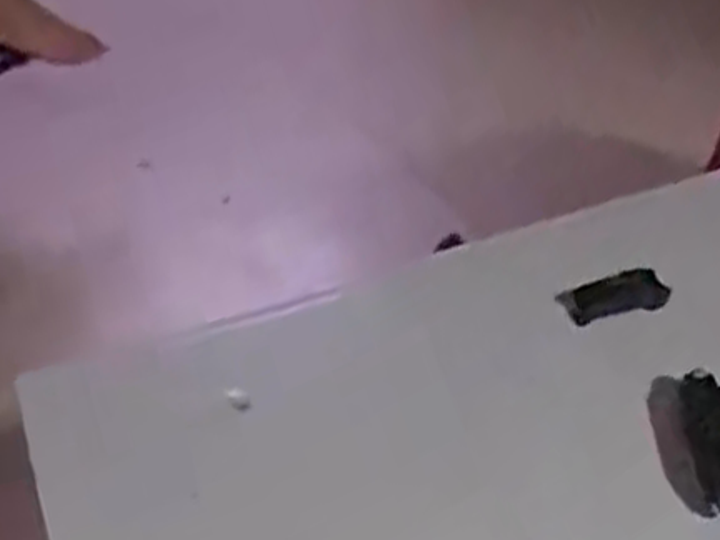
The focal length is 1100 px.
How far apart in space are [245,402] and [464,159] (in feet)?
0.762

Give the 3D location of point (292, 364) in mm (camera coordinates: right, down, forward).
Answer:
(-30, 41, 488)

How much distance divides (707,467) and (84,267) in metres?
0.339

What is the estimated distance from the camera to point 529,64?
595mm

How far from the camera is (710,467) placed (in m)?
0.429

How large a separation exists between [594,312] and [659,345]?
4.1 cm

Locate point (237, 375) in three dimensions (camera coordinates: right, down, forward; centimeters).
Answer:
(-5.5, 4.7, 49.7)

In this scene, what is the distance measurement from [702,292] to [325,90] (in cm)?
20.8

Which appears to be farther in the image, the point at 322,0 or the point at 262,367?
the point at 262,367

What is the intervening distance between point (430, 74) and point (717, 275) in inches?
6.93

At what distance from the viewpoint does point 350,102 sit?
1.822 ft

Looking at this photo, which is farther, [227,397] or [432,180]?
[432,180]

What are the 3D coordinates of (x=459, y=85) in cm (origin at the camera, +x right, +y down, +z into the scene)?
(5.3, -9.8, 58.7)

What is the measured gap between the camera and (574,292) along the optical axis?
537 millimetres

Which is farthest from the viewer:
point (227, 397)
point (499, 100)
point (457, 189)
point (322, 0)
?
point (457, 189)

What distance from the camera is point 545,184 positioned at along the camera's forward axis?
0.728 meters

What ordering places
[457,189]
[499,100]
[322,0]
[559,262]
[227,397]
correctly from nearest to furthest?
[322,0] → [227,397] → [559,262] → [499,100] → [457,189]

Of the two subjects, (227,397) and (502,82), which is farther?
(502,82)

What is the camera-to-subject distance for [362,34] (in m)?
0.496

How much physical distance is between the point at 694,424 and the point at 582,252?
0.128m

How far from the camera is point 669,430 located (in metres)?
0.454

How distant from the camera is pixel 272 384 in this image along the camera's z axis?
0.496 meters

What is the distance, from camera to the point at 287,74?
50.8 centimetres
